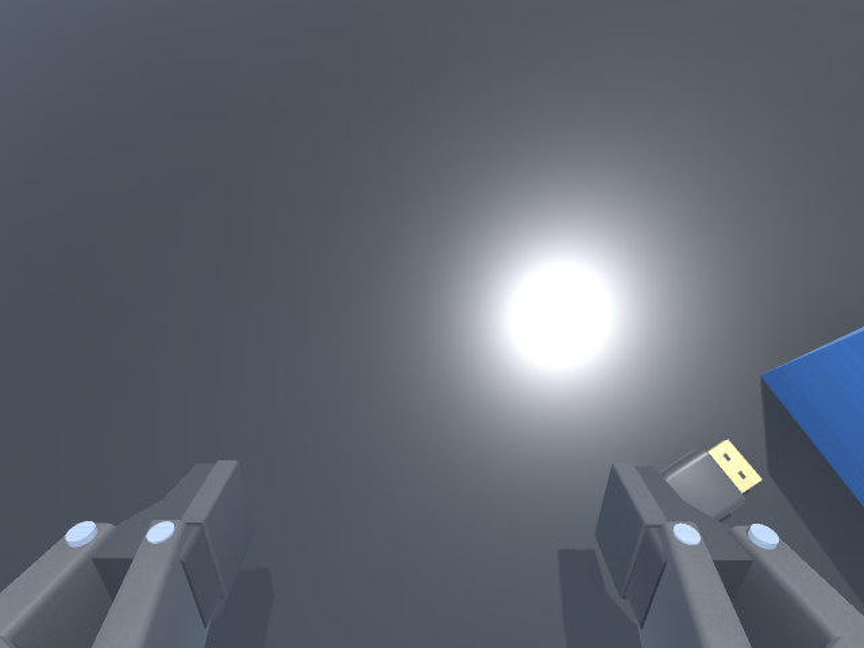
jaw tip to the plug distance: 9.1cm.
the spot at [45, 257] lateral side relative to the gripper: Left.
gripper centering move for the spot at [466, 185]: Right 1.8cm and up 6.0cm.
the spot at [466, 185] approach-axis distance ahead of gripper: 12.6cm.
wrist cam up-down from the gripper's centerline to the spot at [701, 164]: Up 7.0cm.
